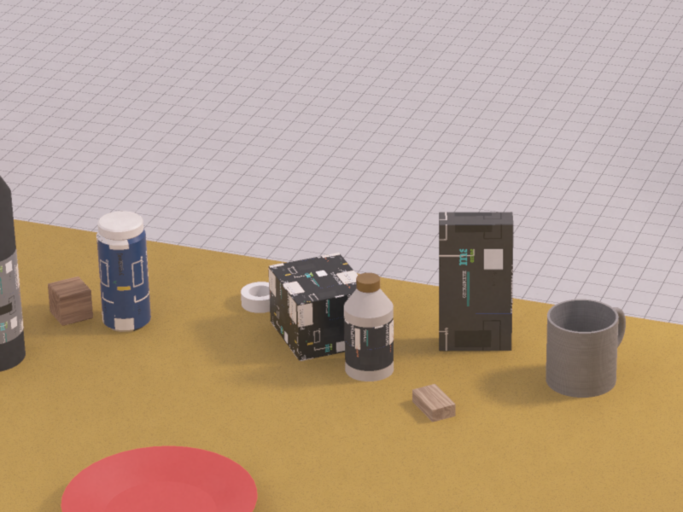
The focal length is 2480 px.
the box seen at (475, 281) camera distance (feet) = 10.3
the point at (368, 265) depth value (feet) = 16.4
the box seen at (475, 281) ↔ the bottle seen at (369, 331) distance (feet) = 0.5
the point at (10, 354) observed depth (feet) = 10.4
